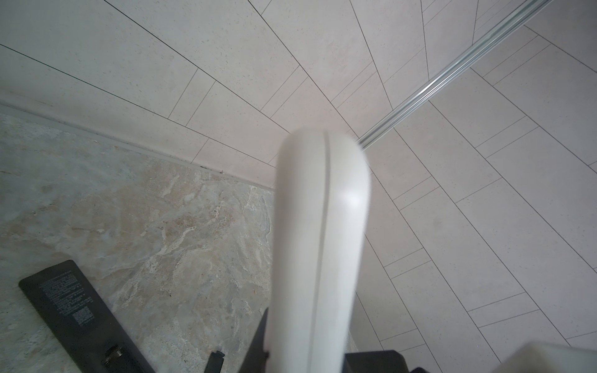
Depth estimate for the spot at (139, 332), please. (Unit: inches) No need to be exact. 11 in.
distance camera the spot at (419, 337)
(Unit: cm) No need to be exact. 61 cm or so.
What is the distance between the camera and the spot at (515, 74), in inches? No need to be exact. 22 in from the camera.
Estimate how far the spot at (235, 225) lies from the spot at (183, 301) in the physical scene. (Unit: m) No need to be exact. About 0.21 m apart.
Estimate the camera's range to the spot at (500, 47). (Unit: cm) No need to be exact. 59 cm from the camera.
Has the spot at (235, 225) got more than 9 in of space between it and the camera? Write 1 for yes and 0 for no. 1
